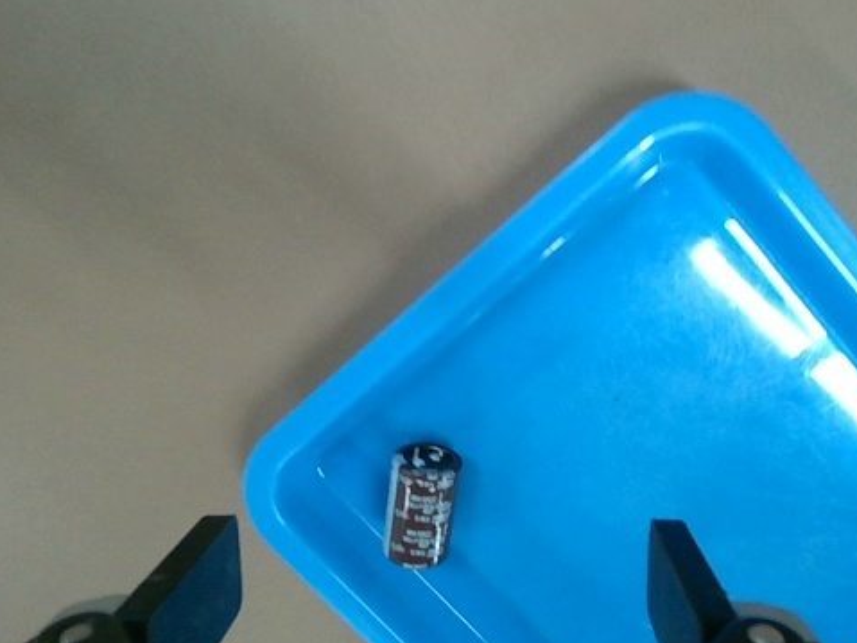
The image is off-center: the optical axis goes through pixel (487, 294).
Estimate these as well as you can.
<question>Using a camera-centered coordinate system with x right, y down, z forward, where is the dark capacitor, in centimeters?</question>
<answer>(-2.7, 8.8, 28.9)</answer>
